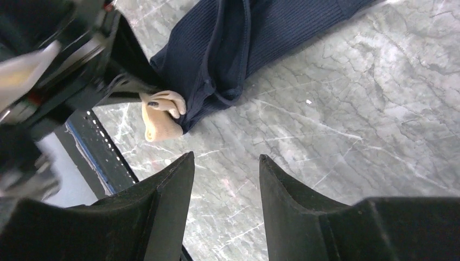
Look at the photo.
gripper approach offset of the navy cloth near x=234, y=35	8.6 cm
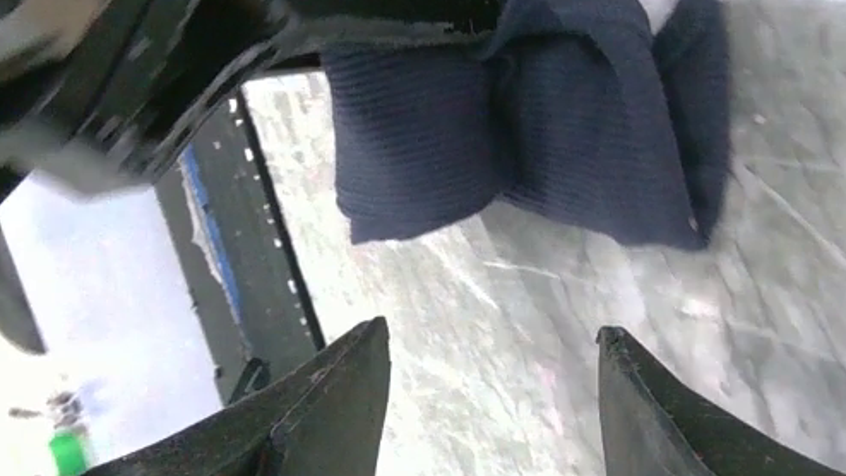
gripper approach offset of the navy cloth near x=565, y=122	6.3 cm
